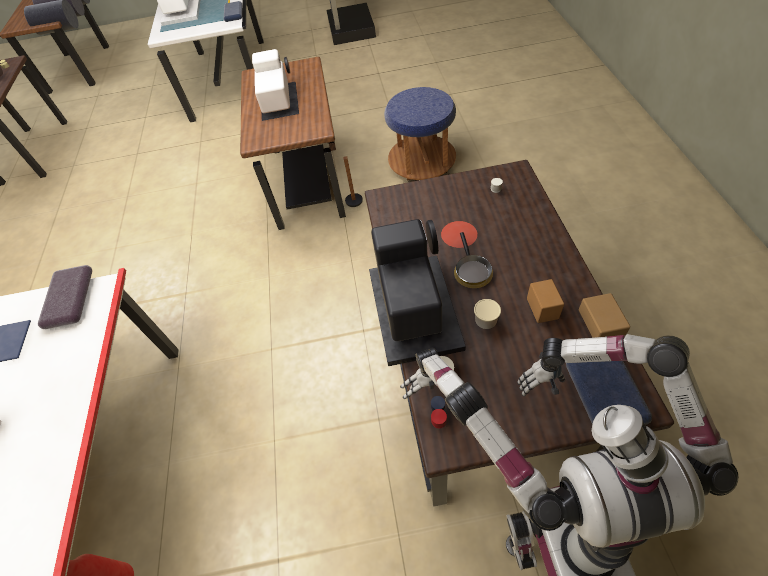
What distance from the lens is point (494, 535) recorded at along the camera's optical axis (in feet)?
7.544

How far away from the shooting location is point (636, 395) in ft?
5.917

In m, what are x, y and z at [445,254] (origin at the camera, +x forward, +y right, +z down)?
(2.381, 0.307, -0.167)

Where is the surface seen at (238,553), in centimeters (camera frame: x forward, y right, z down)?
(236.4, -72.2, 131.7)

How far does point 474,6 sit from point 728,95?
329.1cm

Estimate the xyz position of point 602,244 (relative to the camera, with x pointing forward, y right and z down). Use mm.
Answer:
(3279, 1503, -299)

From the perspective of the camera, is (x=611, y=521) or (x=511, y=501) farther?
(x=511, y=501)

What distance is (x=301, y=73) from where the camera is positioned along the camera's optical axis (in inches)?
140.43

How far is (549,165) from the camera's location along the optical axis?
3.801m

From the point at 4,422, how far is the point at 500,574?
2305mm

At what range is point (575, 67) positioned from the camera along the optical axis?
4577 millimetres

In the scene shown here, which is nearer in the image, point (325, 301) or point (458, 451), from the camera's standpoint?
point (458, 451)

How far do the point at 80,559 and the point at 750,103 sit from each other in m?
4.368

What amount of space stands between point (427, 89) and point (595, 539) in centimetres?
328.5

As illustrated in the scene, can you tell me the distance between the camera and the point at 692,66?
3461 millimetres

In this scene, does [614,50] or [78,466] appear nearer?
[78,466]

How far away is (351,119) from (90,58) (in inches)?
143.34

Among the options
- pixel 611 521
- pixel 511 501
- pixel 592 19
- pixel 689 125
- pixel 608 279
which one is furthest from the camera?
pixel 592 19

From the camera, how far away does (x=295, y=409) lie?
2.785 metres

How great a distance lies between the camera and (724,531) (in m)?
2.215

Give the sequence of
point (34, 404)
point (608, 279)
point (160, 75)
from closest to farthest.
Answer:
point (34, 404) < point (608, 279) < point (160, 75)

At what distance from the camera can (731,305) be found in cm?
290.4

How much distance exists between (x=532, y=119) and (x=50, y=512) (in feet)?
13.749
